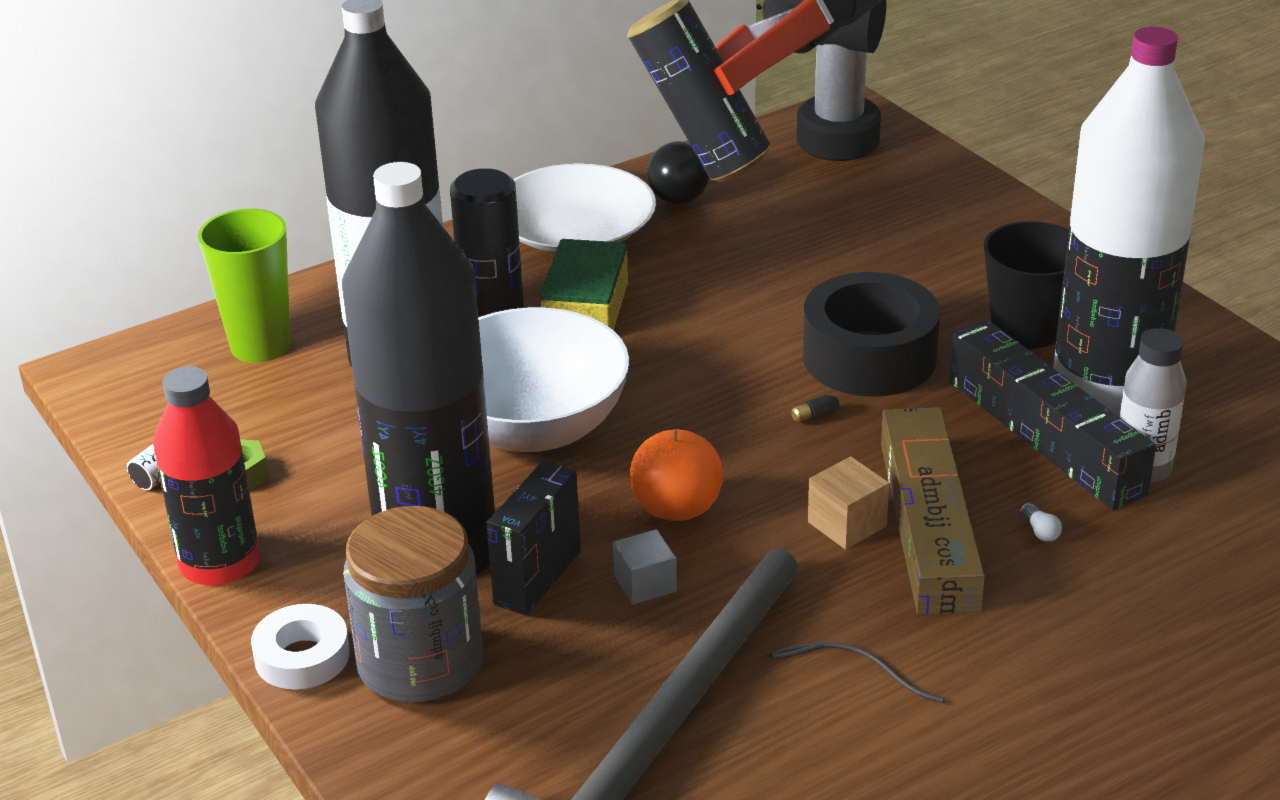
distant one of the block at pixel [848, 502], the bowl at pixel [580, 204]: The bowl.
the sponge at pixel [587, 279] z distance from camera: 1.7m.
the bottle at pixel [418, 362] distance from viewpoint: 1.3m.
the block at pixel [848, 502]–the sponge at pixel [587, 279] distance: 0.4m.
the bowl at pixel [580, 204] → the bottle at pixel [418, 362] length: 0.6m.
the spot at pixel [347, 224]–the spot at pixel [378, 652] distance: 0.4m.
